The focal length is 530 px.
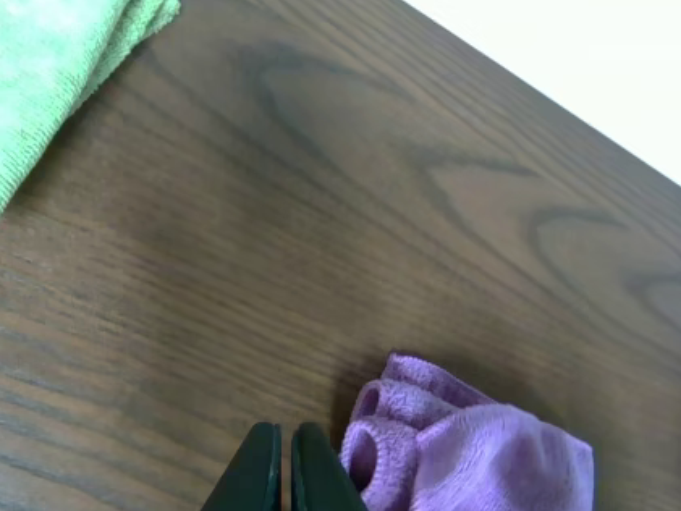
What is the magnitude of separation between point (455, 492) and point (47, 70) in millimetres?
218

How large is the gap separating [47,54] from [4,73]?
0.65 inches

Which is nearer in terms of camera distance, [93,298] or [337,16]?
[93,298]

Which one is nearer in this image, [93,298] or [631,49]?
[93,298]

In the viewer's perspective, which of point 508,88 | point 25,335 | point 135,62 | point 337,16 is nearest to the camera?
point 25,335

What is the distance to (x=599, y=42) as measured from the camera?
377 millimetres

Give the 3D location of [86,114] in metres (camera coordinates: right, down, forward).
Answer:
(-0.114, -0.063, 0.224)

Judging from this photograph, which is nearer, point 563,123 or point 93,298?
point 93,298

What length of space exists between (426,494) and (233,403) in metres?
0.089

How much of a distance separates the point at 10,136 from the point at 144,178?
0.070 meters

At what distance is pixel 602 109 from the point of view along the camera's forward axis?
418 mm

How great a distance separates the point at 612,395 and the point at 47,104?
36.5 centimetres

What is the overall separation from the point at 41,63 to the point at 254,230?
116mm

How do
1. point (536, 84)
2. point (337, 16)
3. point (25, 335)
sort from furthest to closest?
point (536, 84) > point (337, 16) > point (25, 335)

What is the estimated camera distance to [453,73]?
347mm

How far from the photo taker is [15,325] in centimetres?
19.4

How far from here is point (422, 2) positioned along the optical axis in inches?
13.72

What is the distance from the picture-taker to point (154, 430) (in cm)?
21.3

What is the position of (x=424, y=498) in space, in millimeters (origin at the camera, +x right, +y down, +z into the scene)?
(31, 92, 200)

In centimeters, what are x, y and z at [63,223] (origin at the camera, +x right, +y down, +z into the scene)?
(-11.7, -1.3, 21.0)

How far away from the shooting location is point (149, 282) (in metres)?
0.224

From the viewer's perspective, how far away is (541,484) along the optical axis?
9.43 inches

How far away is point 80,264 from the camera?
210mm
